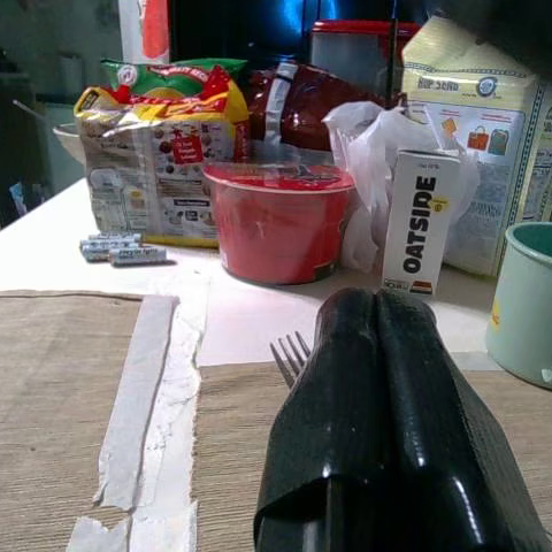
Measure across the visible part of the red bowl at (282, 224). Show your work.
True span ≈ 10.1 cm
Opposite edges: (216, 222), (340, 226)
Span in the image = √((340 − 216)² + (226 − 222)²) = 124 px
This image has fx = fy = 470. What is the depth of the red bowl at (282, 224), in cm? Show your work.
Depth = focal length × true span ÷ span in the image = 470 × 10.1 ÷ 124 = 38.3 cm
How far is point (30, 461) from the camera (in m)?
0.198
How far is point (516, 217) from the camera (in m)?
0.398
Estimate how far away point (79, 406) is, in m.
0.232
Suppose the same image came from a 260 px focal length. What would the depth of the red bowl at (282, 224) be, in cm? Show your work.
Depth = focal length × true span ÷ span in the image = 260 × 10.1 ÷ 124 = 21.2 cm
